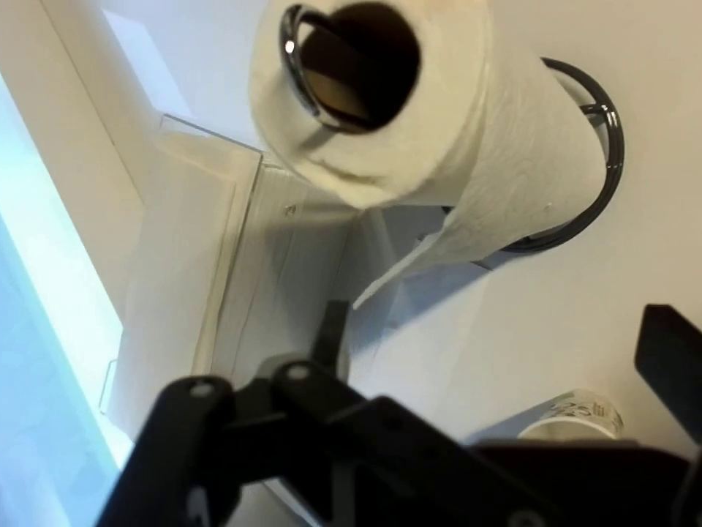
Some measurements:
> Tell which is farther away: the spot at pixel 564,376 or the outer paper towel seen at 425,252. Answer in JSON.
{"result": "spot at pixel 564,376"}
> Which is the closer of the two, the spot at pixel 143,31 or the spot at pixel 621,143? Answer in JSON.
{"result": "spot at pixel 621,143"}
> What's the z-distance of the spot at pixel 409,326 from the camera? Give it in centimeters. Answer in JSON.
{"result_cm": 52.8}
